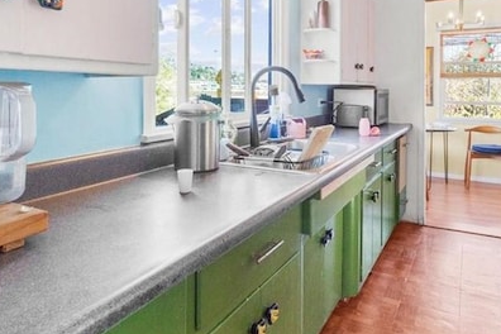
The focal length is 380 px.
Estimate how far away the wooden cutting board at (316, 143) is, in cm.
168.7
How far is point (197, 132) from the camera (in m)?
1.496
